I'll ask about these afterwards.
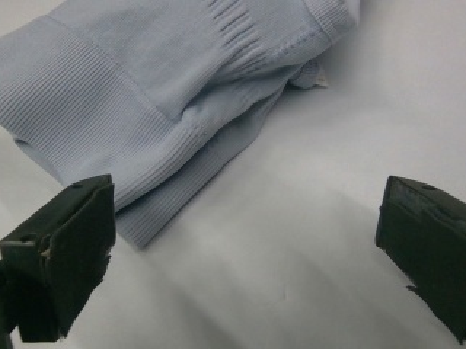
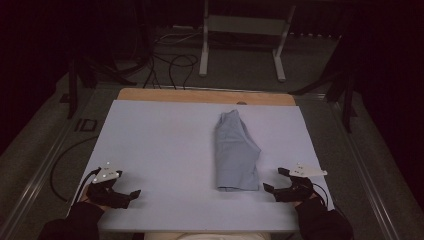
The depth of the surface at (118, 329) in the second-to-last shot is 11.3cm.
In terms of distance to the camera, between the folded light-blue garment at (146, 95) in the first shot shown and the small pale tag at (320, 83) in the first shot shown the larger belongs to the small pale tag.
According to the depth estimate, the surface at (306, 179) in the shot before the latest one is 14.8cm from the camera.
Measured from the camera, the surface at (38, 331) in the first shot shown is 6.2cm away.
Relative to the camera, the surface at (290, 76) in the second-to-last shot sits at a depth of 16.0cm.
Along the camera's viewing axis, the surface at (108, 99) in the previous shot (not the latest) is 14.5cm out.
